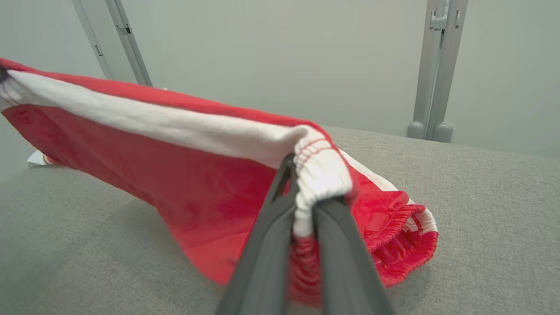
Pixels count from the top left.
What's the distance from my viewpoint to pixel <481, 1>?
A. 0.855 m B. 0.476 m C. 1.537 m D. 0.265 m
B
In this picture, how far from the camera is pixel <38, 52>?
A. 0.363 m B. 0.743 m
B
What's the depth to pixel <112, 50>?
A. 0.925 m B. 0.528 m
A
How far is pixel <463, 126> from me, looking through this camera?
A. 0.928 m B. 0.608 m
B
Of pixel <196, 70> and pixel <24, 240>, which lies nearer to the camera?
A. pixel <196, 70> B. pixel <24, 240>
B
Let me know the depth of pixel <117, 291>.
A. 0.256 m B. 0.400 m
A
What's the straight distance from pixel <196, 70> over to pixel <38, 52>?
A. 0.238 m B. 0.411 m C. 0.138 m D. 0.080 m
B
